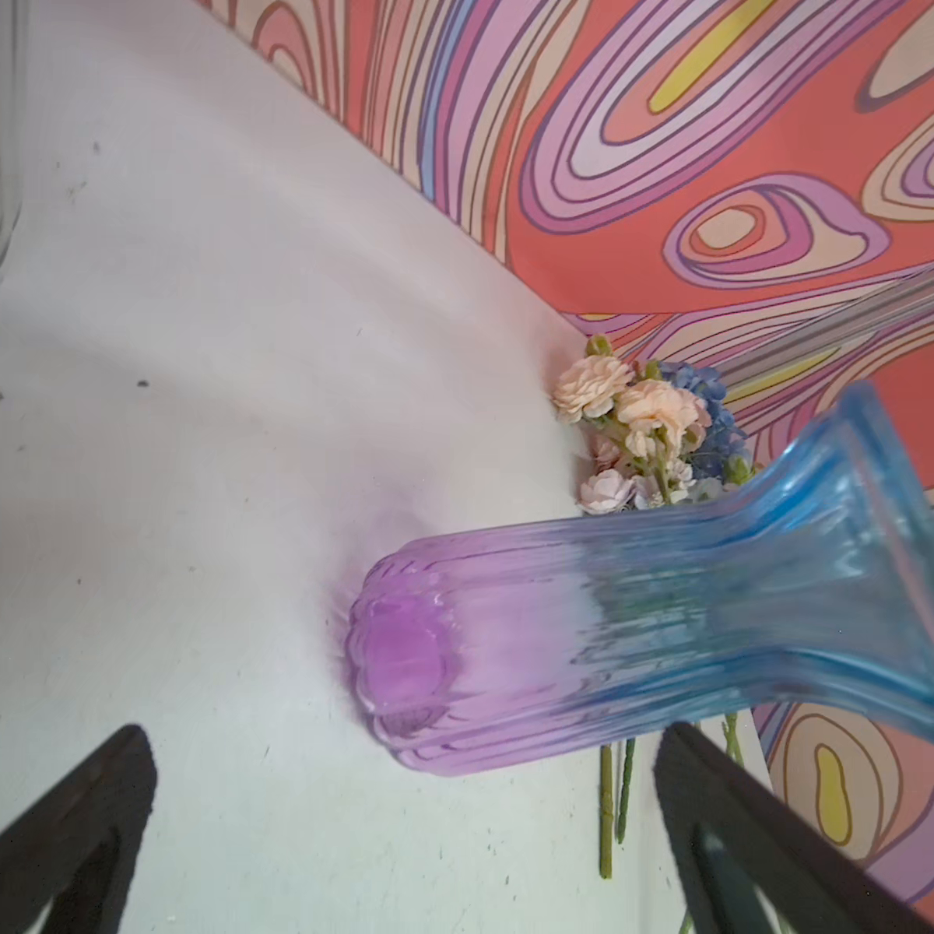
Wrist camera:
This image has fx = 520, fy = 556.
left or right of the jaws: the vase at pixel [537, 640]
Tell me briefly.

Confirmed: right.

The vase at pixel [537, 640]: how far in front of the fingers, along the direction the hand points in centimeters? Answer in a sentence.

That'd be 8.1 cm.

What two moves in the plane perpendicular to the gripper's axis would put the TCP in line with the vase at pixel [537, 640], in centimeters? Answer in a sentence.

Move the gripper 5.0 cm right and 5.3 cm down.

